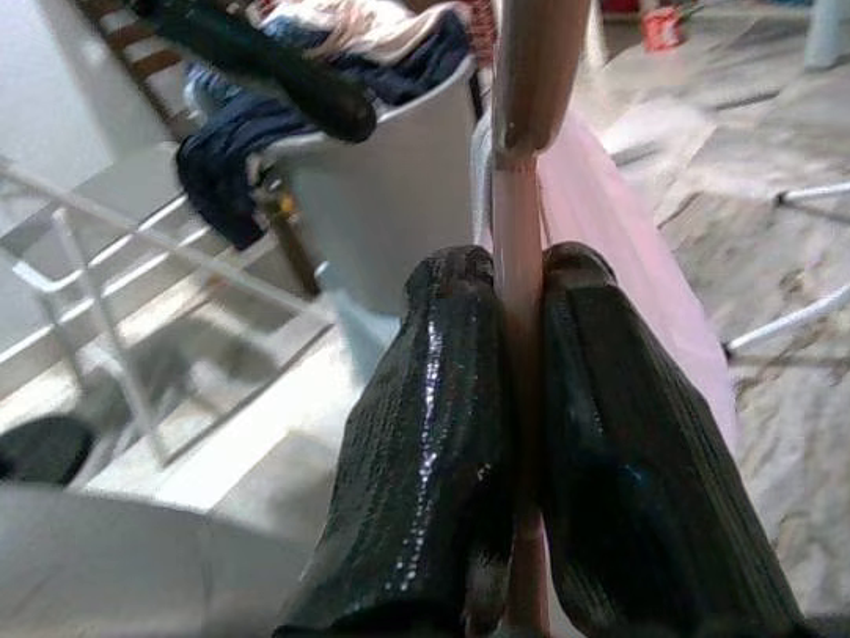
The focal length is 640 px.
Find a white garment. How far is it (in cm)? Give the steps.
Position in the image: (371, 24)
Opposite edges: (275, 7), (436, 25)
Size in the image = √((436 - 275)² + (25 - 7)²) = 162 px
Real size ≈ 20.7 cm
Distance from the camera = focal length × real size / size in the image = 640 × 20.7 / 162 = 81.8 cm
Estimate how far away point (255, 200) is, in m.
0.798
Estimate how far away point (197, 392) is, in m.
1.324
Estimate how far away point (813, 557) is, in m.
0.787
